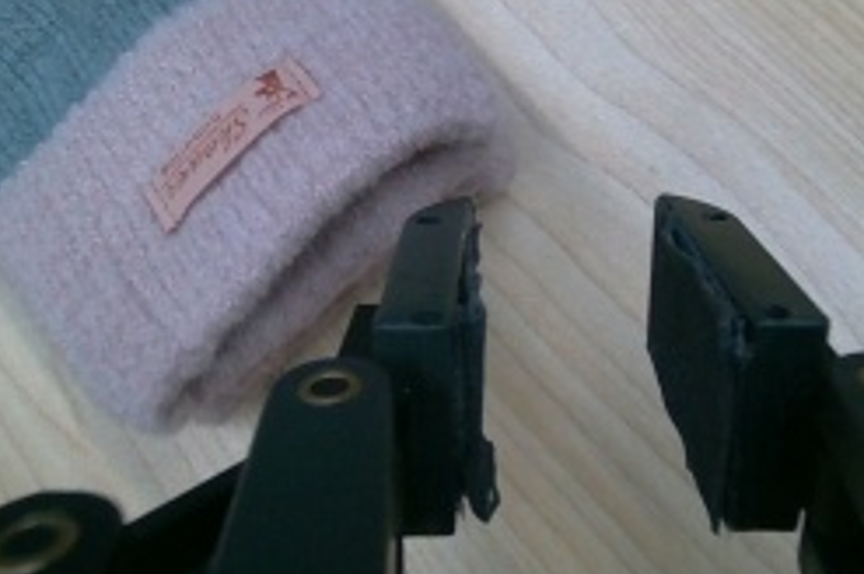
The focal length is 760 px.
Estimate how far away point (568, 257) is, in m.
0.149
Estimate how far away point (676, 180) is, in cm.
15.4
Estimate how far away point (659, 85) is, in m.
0.160
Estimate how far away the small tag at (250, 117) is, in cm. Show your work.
Actual size ≈ 3.1 cm
Opposite edges: (154, 206), (303, 69)
Size in pixels = √((303 − 154)² + (206 − 69)²) = 202 px
Distance = focal length × actual size ÷ size in pixels = 760 × 3.1 ÷ 202 = 11.7 cm
